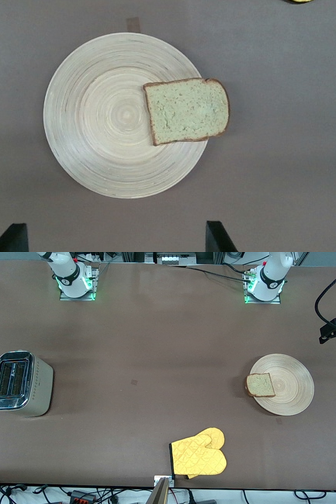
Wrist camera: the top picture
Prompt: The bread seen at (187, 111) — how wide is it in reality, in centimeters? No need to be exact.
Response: approximately 14 cm

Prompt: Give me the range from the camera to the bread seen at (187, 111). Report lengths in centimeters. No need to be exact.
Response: approximately 53 cm

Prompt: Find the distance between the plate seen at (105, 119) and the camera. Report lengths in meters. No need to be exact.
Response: approximately 0.57 m

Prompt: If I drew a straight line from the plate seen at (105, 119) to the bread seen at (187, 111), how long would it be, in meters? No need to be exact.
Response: approximately 0.16 m

